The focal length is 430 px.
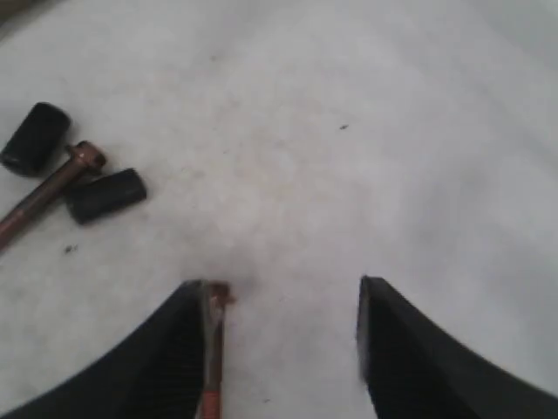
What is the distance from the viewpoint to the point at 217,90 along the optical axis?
0.733ft

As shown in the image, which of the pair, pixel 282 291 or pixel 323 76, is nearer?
pixel 282 291

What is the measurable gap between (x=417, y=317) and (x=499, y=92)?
0.240 m

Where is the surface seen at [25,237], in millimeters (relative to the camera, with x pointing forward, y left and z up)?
(178, 104, -19)

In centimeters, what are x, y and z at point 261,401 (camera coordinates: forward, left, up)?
(18.6, 0.8, -9.0)

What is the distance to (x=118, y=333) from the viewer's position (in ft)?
0.582

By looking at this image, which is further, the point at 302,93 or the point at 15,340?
the point at 302,93

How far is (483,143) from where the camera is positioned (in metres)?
0.265

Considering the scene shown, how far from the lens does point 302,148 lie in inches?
8.96

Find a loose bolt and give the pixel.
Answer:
(212, 349)

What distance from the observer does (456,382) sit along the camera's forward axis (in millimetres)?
69

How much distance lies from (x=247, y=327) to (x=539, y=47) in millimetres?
281

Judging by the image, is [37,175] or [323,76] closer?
[37,175]

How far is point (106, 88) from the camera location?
0.206 metres

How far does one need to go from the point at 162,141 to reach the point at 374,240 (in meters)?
0.117

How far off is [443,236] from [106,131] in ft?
0.593

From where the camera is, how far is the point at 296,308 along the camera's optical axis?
20.1 cm

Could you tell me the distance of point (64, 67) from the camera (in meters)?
0.203
